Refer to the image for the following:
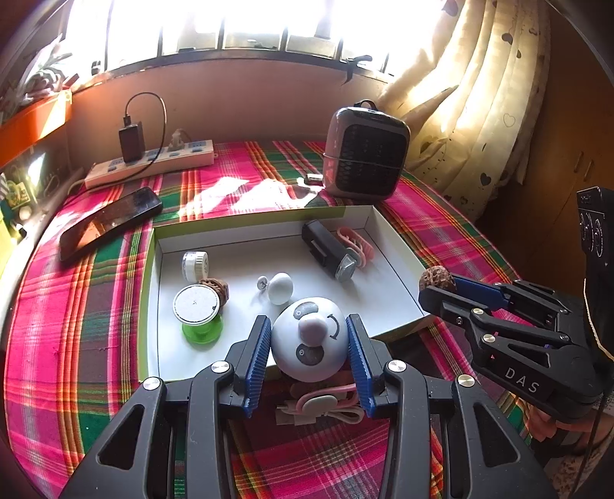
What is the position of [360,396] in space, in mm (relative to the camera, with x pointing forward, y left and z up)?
(80, -21, -53)

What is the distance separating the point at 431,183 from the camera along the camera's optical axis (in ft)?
2.195

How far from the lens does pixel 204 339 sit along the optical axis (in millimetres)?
157

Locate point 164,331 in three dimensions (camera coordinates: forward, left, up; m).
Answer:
(0.157, 0.112, -0.056)

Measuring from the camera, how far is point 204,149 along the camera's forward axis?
35.2 cm

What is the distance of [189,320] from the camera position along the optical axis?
0.137m

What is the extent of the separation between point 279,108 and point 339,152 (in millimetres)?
299

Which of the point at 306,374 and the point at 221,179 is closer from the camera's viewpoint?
the point at 306,374

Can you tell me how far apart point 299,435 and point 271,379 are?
0.045 metres

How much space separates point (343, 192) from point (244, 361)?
28.7 cm

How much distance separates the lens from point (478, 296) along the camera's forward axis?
0.143m

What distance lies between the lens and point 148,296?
5.98 inches

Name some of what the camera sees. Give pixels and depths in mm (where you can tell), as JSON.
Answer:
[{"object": "pink cable", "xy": [326, 407]}, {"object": "panda ball", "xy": [307, 338], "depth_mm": 103}, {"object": "tabletop", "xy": [77, 346]}, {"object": "tray", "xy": [399, 269], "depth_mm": 238}]

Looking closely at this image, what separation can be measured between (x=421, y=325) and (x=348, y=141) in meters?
0.232

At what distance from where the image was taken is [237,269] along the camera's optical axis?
21.5cm

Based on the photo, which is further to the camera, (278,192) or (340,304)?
(278,192)

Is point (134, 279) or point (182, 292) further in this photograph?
point (134, 279)

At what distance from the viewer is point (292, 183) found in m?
0.348
